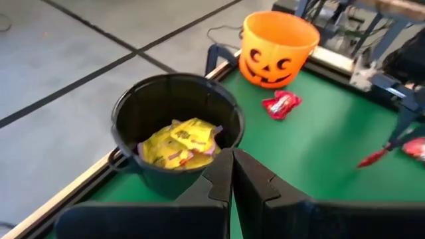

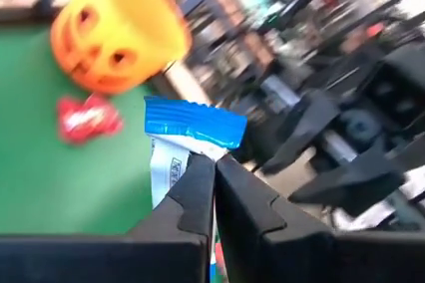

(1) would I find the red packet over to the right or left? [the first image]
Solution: right
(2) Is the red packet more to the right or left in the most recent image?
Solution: left
